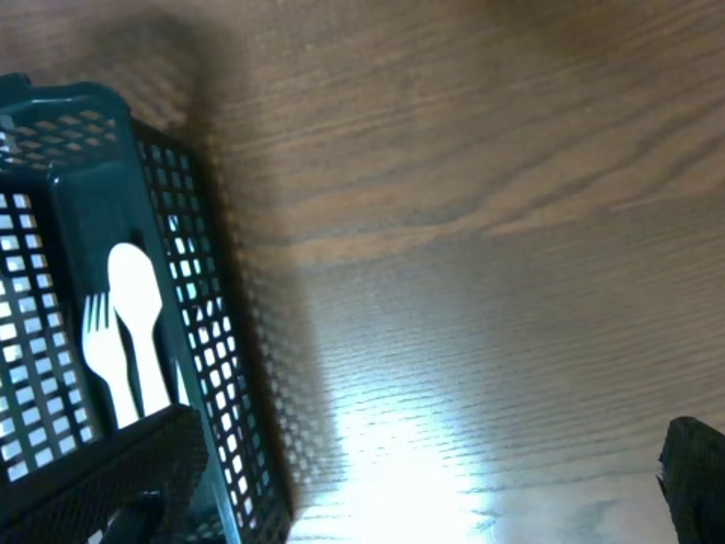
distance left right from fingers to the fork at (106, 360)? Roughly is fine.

Left: 21 cm.

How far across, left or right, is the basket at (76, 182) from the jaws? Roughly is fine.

Left: 23 cm.

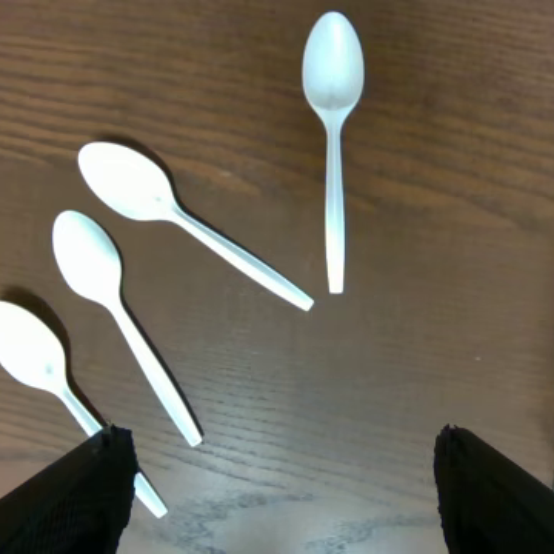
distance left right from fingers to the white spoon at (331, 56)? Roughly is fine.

Right: 3 cm.

